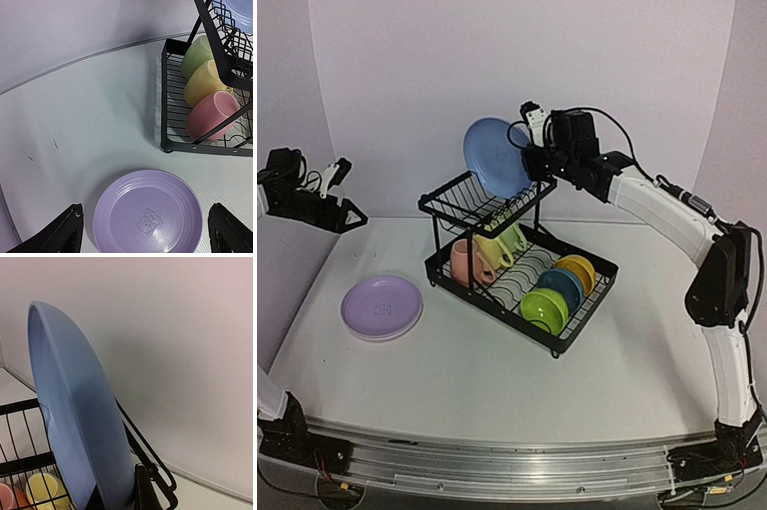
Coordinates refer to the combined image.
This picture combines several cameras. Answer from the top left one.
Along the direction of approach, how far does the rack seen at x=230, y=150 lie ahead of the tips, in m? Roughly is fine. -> 0.22
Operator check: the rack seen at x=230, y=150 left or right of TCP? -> right
